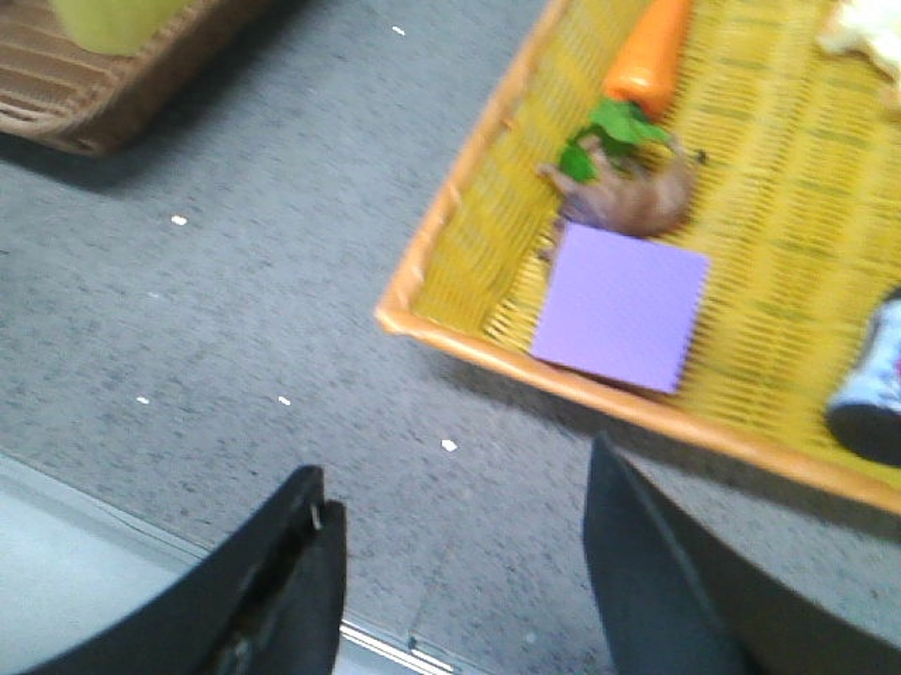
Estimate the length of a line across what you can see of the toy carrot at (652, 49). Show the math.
True size ≈ 3.4 cm
Endpoints: (629, 37), (678, 63)
Size in the image = √((678 - 629)² + (63 - 37)²) = 55 px
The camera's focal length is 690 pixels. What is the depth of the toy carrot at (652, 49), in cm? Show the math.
Distance from the camera = focal length × true size / size in the image = 690 × 3.4 / 55 = 42.7 cm
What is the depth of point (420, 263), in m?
0.32
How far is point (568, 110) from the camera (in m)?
0.41
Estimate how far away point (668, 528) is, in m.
0.09
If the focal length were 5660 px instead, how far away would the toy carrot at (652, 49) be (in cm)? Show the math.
Distance from the camera = focal length × true size / size in the image = 5660 × 3.4 / 55 = 349.9 cm
